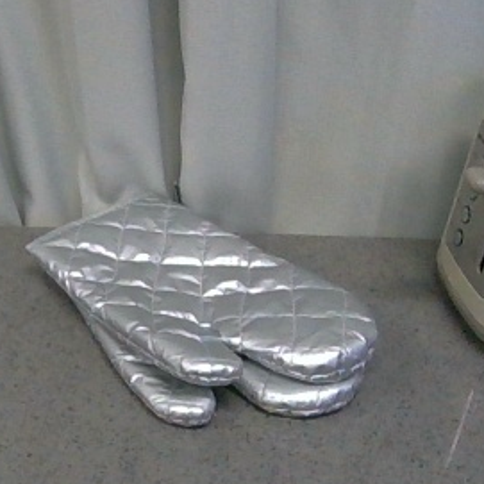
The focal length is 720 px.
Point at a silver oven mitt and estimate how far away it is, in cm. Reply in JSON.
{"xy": [175, 292], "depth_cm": 55.0}
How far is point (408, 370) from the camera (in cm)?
52.8
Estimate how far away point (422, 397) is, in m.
0.50
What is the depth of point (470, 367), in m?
0.53
